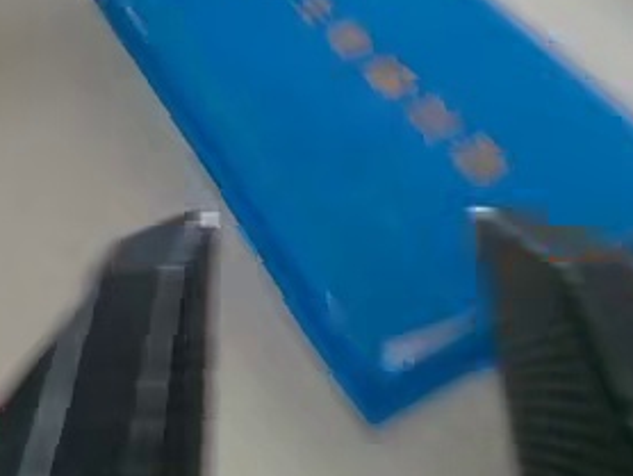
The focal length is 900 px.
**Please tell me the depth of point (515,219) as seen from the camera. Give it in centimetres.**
Around 9.7 centimetres

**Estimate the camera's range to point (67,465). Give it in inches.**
Around 2.4 inches

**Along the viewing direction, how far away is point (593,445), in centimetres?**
Around 7.0 centimetres

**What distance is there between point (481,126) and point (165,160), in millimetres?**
Around 87 millimetres

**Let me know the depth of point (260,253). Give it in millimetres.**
Around 199 millimetres

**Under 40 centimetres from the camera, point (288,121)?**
Yes

